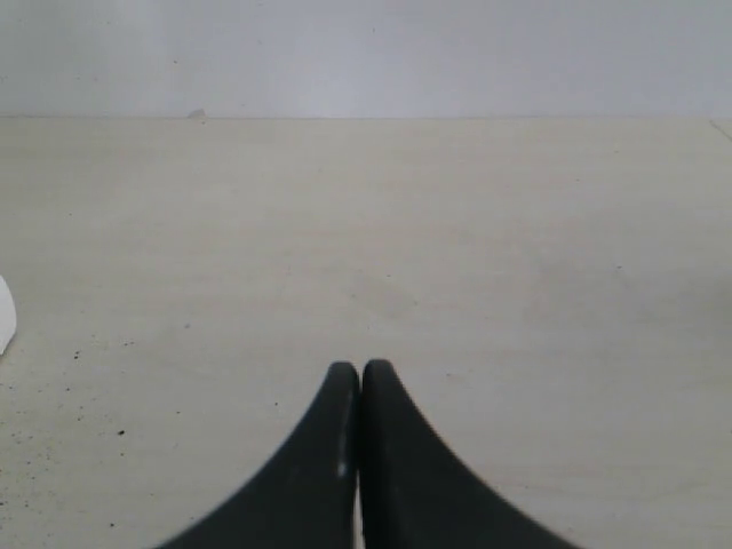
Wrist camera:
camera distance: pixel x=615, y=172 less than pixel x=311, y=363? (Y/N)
N

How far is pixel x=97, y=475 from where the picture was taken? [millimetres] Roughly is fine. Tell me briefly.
296 mm, roughly.

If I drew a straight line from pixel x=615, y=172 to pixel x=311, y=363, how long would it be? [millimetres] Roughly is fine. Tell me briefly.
Approximately 379 mm.

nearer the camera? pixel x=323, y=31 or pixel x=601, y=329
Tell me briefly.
It looks like pixel x=601, y=329 is nearer.

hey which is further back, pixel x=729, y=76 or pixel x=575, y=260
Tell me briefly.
It's pixel x=729, y=76.

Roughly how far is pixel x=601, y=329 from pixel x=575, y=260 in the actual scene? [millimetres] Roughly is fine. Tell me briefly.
Best guess: 78 mm.

